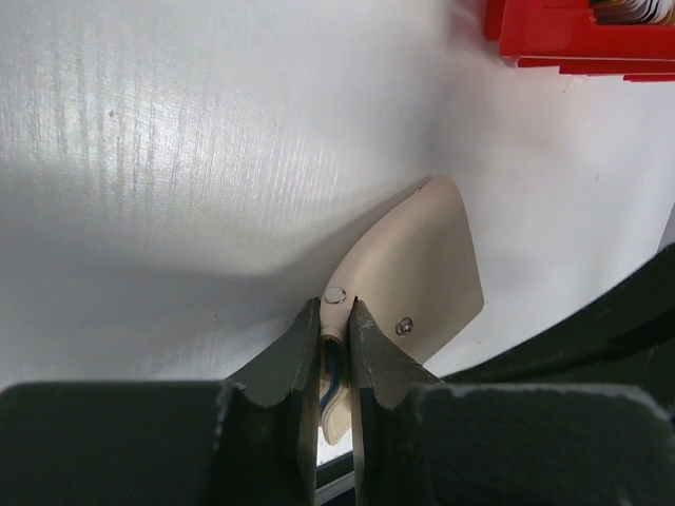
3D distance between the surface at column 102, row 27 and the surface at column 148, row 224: 45 millimeters
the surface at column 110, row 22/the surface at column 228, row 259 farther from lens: the surface at column 228, row 259
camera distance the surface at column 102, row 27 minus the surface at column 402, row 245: -79 millimeters
